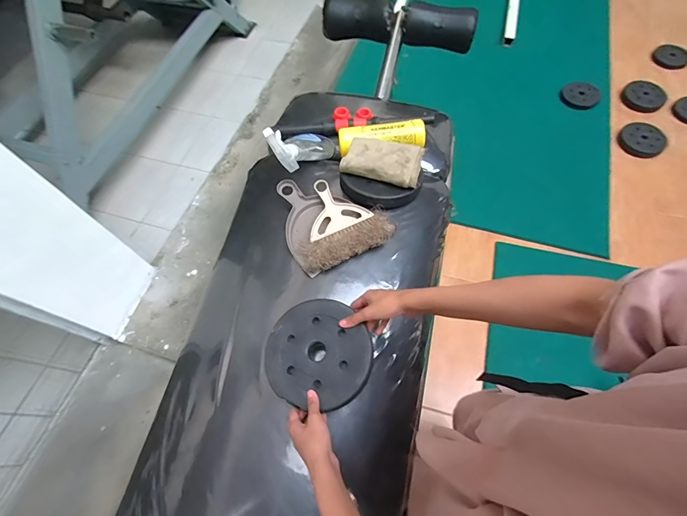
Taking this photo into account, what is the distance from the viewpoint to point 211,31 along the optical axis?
7.133 feet

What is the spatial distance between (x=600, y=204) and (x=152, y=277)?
2.116 meters

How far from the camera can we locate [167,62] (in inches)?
86.41

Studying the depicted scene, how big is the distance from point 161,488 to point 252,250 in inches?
18.12

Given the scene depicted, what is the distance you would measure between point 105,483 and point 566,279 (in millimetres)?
1447

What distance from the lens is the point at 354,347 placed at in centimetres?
56.6

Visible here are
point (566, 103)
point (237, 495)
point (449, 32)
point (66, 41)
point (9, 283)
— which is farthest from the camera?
point (566, 103)

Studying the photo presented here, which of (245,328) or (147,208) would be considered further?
(147,208)

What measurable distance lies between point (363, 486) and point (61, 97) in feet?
5.746

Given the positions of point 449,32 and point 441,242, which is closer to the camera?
point 441,242

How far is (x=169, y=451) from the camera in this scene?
1.937 ft

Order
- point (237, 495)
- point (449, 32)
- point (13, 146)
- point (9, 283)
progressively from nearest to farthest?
point (237, 495)
point (9, 283)
point (449, 32)
point (13, 146)

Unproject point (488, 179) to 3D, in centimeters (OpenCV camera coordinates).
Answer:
(86.1, -46.6, 215.2)

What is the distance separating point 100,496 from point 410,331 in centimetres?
118.3

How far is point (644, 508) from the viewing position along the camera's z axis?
6.46 inches

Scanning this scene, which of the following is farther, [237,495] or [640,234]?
[640,234]

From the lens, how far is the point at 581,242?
1974 millimetres

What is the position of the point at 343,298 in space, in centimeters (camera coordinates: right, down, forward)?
(0.0, 7.6, 68.4)

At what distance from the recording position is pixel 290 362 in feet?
1.875

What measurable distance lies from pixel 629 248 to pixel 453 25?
3.548 ft

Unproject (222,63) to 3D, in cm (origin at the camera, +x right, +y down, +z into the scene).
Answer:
(-77.1, -123.2, 230.2)

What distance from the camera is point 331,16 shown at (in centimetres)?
124.8

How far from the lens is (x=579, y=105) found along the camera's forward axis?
1673mm
